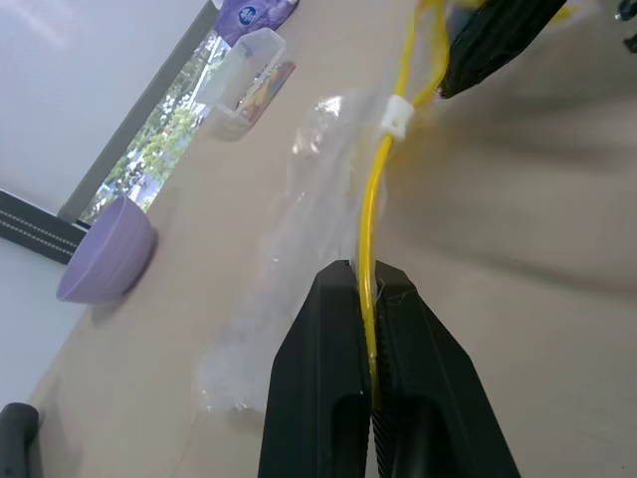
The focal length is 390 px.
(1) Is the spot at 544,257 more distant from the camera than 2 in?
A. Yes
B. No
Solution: A. Yes
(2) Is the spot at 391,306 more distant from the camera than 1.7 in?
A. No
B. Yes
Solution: B. Yes
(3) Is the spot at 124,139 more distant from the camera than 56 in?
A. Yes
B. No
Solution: B. No
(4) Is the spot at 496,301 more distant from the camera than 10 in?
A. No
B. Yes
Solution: A. No
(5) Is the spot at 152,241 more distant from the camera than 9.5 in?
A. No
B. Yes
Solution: B. Yes
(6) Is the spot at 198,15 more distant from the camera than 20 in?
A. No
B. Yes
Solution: B. Yes
